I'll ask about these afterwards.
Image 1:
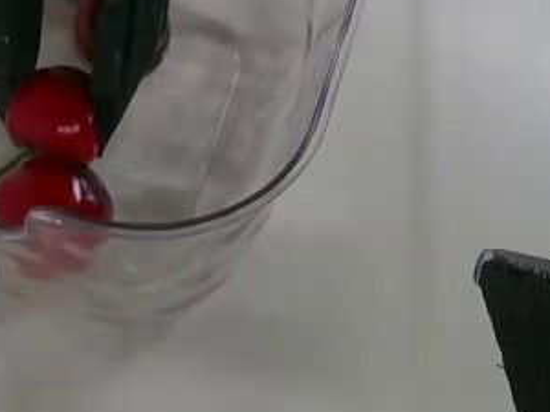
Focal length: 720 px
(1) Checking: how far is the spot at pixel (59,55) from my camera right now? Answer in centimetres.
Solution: 23.2 centimetres
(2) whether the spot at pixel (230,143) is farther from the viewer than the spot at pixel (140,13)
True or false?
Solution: true
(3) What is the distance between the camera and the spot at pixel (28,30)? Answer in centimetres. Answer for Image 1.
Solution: 20.3 centimetres
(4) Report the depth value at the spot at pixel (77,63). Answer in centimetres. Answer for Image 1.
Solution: 23.2 centimetres
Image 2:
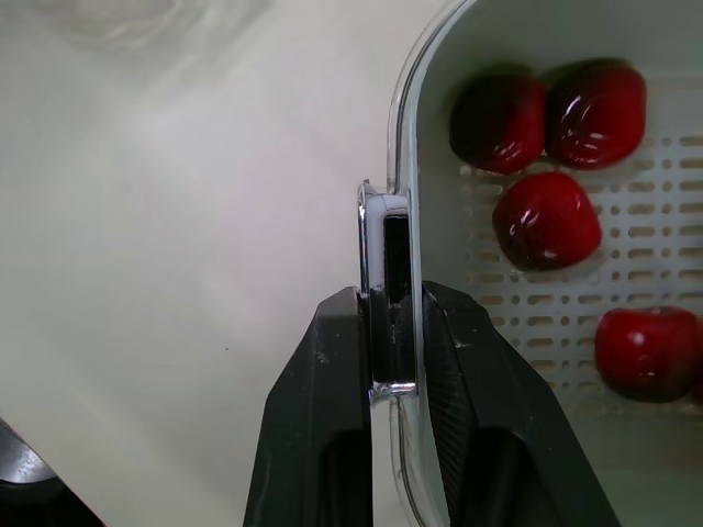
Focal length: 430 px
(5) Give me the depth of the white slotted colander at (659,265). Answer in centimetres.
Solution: 15.4 centimetres
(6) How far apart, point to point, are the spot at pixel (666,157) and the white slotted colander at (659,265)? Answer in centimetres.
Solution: 3.8 centimetres
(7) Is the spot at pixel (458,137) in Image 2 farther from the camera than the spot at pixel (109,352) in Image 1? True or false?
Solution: false
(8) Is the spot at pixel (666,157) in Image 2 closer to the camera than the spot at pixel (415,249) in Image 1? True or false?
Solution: true
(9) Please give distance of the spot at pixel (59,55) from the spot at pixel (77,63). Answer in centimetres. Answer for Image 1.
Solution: 0.7 centimetres
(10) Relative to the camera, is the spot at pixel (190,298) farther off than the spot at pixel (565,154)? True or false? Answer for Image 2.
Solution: true
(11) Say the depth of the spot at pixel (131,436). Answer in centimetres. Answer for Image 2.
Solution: 17.8 centimetres
